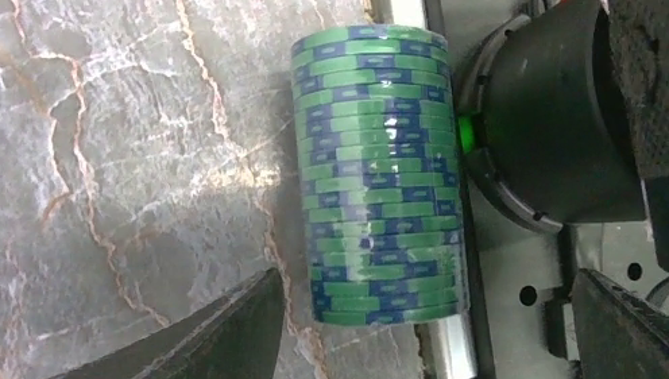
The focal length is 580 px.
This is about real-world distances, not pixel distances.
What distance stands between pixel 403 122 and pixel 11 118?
0.310ft

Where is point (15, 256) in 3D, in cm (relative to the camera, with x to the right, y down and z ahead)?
(-7.4, 1.6, 15.2)

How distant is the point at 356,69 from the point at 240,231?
0.187 ft

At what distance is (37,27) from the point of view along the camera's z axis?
0.516 ft

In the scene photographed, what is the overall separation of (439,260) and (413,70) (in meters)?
0.044

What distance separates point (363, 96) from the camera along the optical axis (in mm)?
131

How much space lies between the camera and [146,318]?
15.6 centimetres

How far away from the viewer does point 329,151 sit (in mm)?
134

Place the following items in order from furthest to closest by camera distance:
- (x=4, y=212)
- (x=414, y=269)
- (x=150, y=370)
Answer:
1. (x=4, y=212)
2. (x=414, y=269)
3. (x=150, y=370)

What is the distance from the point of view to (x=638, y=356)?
0.092 metres

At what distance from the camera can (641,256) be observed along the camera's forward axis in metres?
0.177

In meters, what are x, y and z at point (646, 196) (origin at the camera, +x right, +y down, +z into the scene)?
(0.046, 0.001, 0.080)

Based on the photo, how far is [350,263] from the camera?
0.430 feet

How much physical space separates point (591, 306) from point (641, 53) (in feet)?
0.219

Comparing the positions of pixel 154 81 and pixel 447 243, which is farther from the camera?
pixel 154 81

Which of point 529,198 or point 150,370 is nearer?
point 150,370

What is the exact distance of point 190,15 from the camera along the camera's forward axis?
16.5 centimetres

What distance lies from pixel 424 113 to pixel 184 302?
0.079 meters

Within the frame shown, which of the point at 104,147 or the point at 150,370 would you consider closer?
the point at 150,370

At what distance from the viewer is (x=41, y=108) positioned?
0.156 m

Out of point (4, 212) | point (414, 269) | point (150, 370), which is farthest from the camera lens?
point (4, 212)

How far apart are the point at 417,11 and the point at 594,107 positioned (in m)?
0.077

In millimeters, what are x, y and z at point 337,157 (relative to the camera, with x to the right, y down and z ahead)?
(1, -7, 133)
